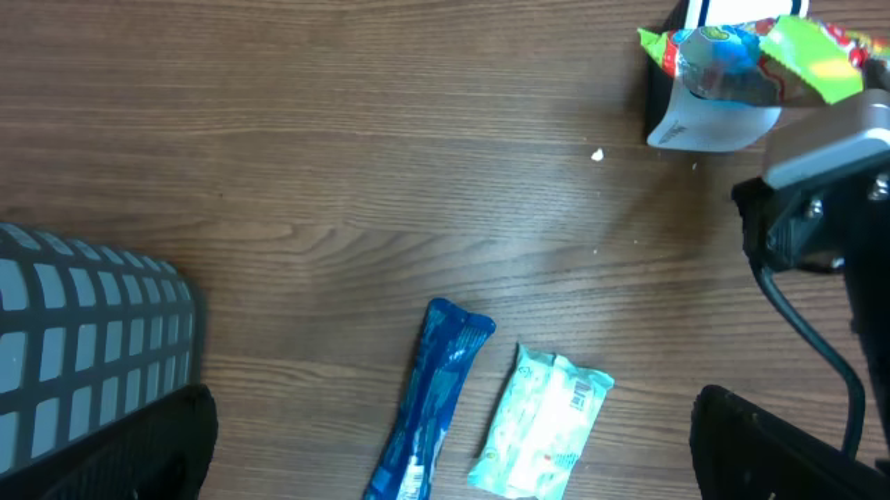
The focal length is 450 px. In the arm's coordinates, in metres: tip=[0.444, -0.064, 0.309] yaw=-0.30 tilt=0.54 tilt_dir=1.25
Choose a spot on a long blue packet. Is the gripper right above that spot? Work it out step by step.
Long blue packet: pixel (459, 331)
Where the gripper would land: (441, 320)
Gap right in the image ≈ 0.016 m
Gap up in the image ≈ -0.008 m
Image right, in the arm's axes = (cos(yaw), sin(yaw)) = (cos(-0.30), sin(-0.30)) = (0.955, -0.296)
Image up, in the arm's axes = (-sin(yaw), cos(yaw)) = (0.296, 0.955)
Move = gap right × image right + gap up × image up = 0.016 × (0.955, -0.296) + (-0.008) × (0.296, 0.955) = (0.013, -0.012) m
New position = tip + move = (0.444, -0.064) + (0.013, -0.012) = (0.457, -0.076) m
Distance to move = √(0.013² + (-0.012)²) = 0.018 m
Lined up (within 0.02 m)? 0.018 < 0.02, so yes
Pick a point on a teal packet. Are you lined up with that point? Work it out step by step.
Teal packet: pixel (554, 395)
Where the gripper would land: (441, 320)
Gap right in the image ≈ 0.095 m
Gap up in the image ≈ -0.060 m
Image right, in the arm's axes = (cos(yaw), sin(yaw)) = (cos(-0.30), sin(-0.30)) = (0.955, -0.296)
Image up, in the arm's axes = (-sin(yaw), cos(yaw)) = (0.296, 0.955)
Move = gap right × image right + gap up × image up = 0.095 × (0.955, -0.296) + (-0.060) × (0.296, 0.955) = (0.073, -0.085) m
New position = tip + move = (0.444, -0.064) + (0.073, -0.085) = (0.517, -0.149) m
Distance to move = √(0.073² + (-0.085)²) = 0.112 m
Lined up (within 0.02 m)? 0.112 ≥ 0.02, so no
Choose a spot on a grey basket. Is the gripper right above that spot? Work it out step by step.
Grey basket: pixel (100, 306)
Where the gripper would land: (441, 320)
Gap right in the image ≈ -0.193 m
Gap up in the image ≈ 0.015 m
Image right, in the arm's axes = (cos(yaw), sin(yaw)) = (cos(-0.30), sin(-0.30)) = (0.955, -0.296)
Image up, in the arm's axes = (-sin(yaw), cos(yaw)) = (0.296, 0.955)
Move = gap right × image right + gap up × image up = -0.193 × (0.955, -0.296) + 0.015 × (0.296, 0.955) = (-0.180, 0.071) m
New position = tip + move = (0.444, -0.064) + (-0.180, 0.071) = (0.264, 0.007) m
Distance to move = √((-0.180)² + 0.071²) = 0.193 m
Lined up (within 0.02 m)? 0.193 ≥ 0.02, so no
